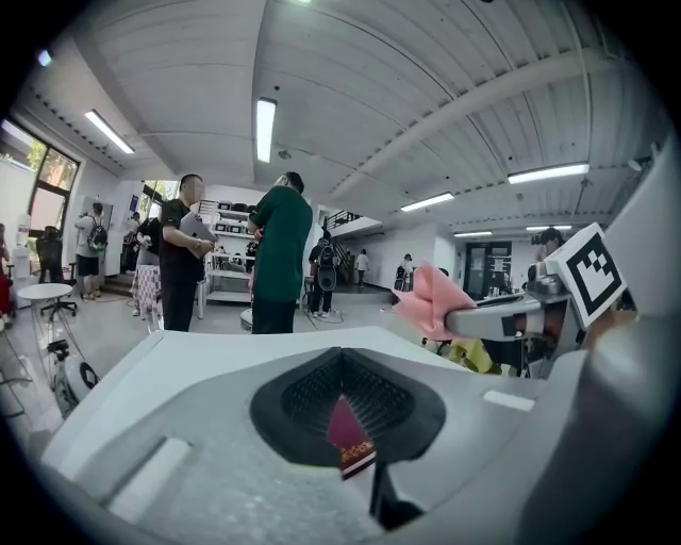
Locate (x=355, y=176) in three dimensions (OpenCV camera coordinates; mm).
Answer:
(330, -1960, 3085)

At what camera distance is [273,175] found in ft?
10.986

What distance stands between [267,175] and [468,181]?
14.699ft

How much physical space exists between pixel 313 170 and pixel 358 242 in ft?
12.814

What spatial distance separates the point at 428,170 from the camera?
2591 millimetres

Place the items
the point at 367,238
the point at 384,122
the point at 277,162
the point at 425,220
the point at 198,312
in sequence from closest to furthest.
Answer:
the point at 384,122 → the point at 198,312 → the point at 277,162 → the point at 425,220 → the point at 367,238

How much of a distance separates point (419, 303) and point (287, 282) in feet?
3.055

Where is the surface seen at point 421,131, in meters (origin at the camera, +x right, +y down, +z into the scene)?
(1.086, -1.838, 1.604)

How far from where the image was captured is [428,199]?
3.003m

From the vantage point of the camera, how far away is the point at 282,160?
2760 mm

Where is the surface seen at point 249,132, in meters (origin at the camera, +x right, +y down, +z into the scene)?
(-1.455, -2.204, 1.903)

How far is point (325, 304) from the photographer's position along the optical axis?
10.853ft

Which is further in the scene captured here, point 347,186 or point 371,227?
point 371,227

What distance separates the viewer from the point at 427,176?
2.771 m

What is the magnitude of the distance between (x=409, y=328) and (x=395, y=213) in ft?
11.841

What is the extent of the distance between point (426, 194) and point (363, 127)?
95.57 inches

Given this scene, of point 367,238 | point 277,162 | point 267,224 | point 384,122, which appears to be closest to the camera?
point 267,224

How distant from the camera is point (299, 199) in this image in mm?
1049

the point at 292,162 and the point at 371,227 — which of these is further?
the point at 371,227

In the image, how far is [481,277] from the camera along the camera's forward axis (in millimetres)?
5140

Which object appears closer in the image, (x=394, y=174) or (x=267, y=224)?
(x=267, y=224)

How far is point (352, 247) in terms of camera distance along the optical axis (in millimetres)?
6838

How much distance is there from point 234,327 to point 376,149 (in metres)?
3.728
